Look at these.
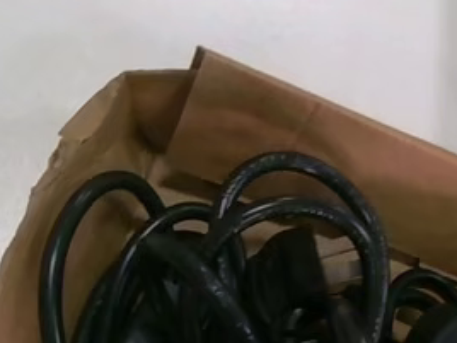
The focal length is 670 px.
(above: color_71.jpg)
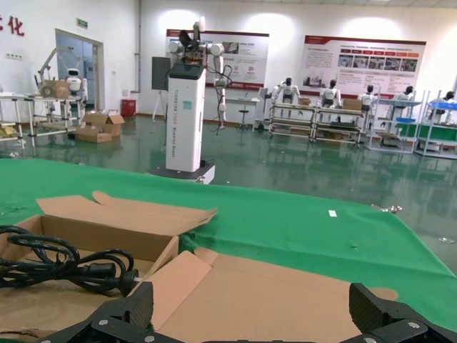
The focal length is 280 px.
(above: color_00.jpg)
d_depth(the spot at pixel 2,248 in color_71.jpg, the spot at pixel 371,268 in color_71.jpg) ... 0.034 metres
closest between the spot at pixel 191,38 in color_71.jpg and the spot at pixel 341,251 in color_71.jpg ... The spot at pixel 341,251 in color_71.jpg
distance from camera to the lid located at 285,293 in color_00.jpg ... 0.401 metres
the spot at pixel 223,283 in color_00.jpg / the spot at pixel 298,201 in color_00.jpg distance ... 0.395 metres
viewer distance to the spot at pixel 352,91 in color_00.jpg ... 5.888 metres
